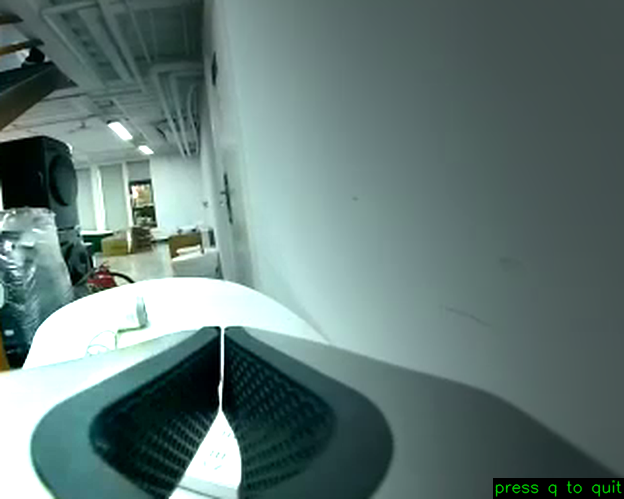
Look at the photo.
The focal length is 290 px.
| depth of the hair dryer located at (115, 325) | 51.8 centimetres |
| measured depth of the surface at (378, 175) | 31.4 centimetres |
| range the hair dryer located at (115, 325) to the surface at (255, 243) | 58.6 centimetres |
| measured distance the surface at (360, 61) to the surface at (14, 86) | 211.7 centimetres |
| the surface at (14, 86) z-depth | 101.1 centimetres |
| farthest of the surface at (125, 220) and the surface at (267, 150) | the surface at (125, 220) |
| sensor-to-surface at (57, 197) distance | 178.7 centimetres |
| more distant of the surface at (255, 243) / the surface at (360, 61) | the surface at (255, 243) |
